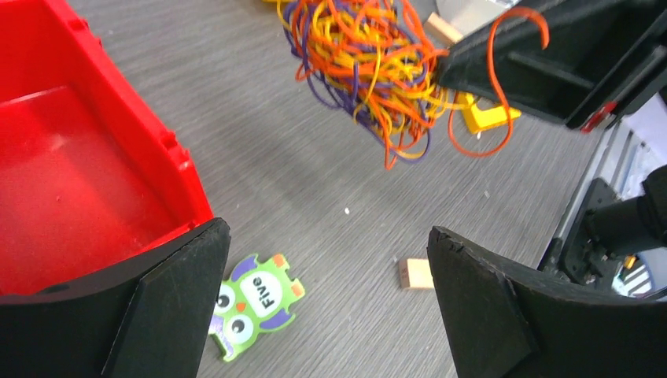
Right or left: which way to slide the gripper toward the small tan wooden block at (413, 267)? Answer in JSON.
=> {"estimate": "right"}
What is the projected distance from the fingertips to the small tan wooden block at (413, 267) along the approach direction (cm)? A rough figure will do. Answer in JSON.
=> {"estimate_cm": 6}
